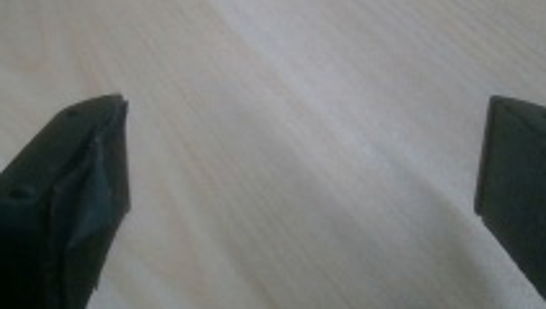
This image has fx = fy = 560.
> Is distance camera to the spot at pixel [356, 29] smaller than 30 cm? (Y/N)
Y.
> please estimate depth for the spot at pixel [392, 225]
12.9 cm.
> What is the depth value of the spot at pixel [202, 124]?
14.0 cm.
